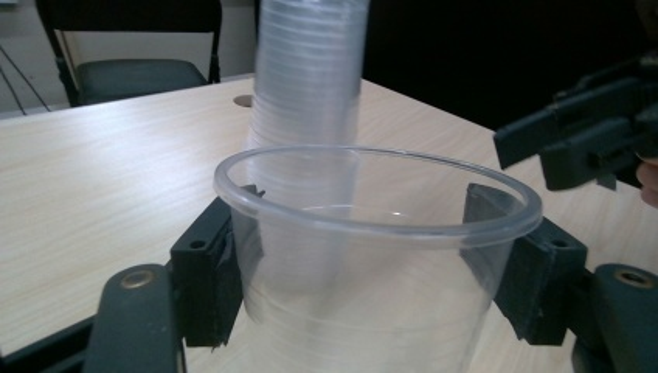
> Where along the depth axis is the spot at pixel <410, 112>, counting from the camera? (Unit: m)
About 0.530 meters
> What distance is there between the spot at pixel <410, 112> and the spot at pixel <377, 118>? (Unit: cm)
About 6.8 centimeters
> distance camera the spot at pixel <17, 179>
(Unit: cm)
About 29.0 centimeters
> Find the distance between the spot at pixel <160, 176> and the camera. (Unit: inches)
About 12.5 inches
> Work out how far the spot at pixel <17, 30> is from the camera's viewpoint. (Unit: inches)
About 42.1 inches
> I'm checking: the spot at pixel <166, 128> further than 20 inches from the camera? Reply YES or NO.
NO
